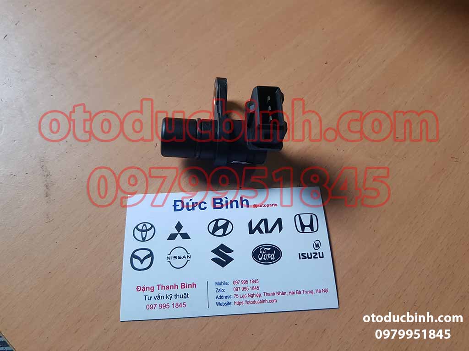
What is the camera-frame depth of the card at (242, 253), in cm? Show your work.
Edge pixels: (122, 263), (331, 252)
Physical span across the view ≈ 9.2 cm
Apparent span = sqrt((331 - 122)^2 + (263 - 252)^2) = 209 px
Focal length ≈ 350 px
Distance from the camera = focal length * physical span / apparent span = 350 * 9.2 / 209 = 15.4 cm
